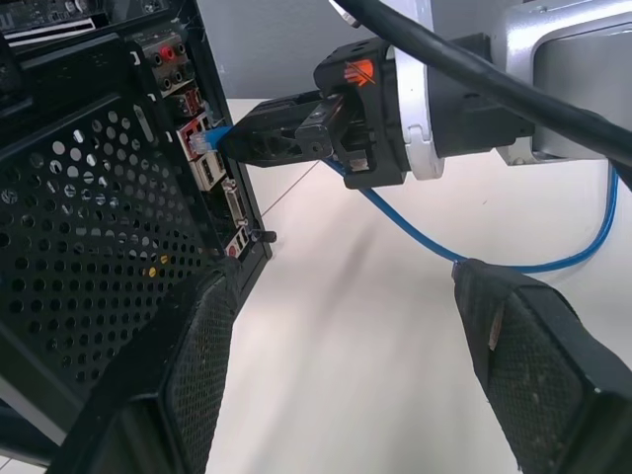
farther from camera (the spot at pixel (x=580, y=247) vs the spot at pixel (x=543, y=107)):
The spot at pixel (x=580, y=247)
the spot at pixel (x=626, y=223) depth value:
276 mm
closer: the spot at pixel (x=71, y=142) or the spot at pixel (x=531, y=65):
The spot at pixel (x=531, y=65)
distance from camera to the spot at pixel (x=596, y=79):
117 mm
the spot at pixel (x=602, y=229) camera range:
274 mm
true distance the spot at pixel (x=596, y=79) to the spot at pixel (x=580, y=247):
187 mm
